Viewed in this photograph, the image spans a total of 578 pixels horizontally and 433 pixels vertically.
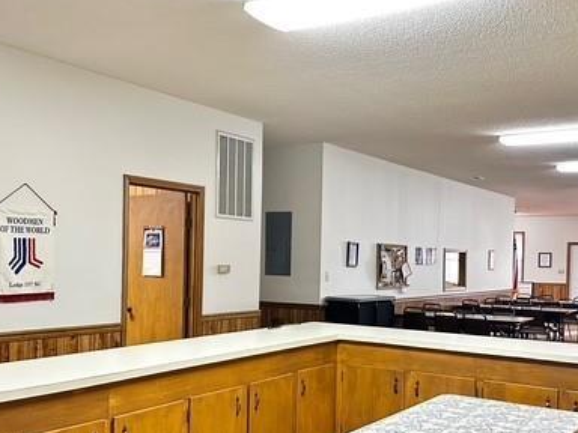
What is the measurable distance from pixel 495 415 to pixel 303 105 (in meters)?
3.88

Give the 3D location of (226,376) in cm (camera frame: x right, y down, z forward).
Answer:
(-34, 89, 364)

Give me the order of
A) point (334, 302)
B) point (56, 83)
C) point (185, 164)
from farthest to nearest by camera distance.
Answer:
point (334, 302) → point (185, 164) → point (56, 83)

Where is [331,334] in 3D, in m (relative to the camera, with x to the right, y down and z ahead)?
(0.29, 0.81, 4.52)

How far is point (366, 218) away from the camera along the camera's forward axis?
345 inches

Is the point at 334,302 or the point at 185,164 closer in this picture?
the point at 185,164

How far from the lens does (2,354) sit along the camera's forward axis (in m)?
4.43

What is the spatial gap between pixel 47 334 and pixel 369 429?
297 cm

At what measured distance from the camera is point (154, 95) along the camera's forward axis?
566cm

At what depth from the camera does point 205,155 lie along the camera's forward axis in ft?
20.3

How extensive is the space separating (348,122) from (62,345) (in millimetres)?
3480

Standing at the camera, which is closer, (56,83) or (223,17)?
(223,17)

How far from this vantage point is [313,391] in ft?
14.2

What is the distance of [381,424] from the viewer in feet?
8.52

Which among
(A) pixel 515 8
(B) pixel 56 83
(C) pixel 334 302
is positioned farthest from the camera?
(C) pixel 334 302

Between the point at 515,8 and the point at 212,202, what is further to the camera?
the point at 212,202

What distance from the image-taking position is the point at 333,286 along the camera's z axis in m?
8.00

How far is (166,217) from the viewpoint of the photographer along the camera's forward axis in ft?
20.3

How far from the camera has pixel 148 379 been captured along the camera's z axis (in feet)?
10.4

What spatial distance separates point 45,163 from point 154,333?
1.90m

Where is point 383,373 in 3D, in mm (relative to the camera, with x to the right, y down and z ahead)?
(621, 1039, 4321)

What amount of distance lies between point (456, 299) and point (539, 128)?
5340 millimetres

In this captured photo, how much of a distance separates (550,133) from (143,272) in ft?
14.1
